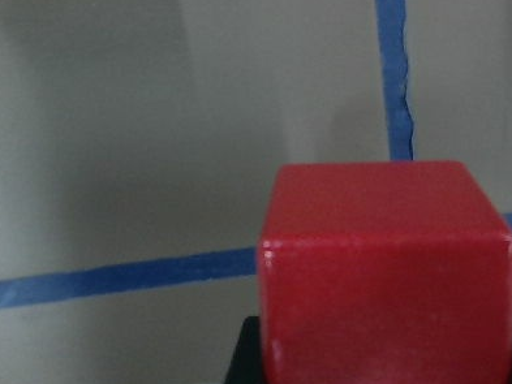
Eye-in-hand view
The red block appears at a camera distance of twelve centimetres.
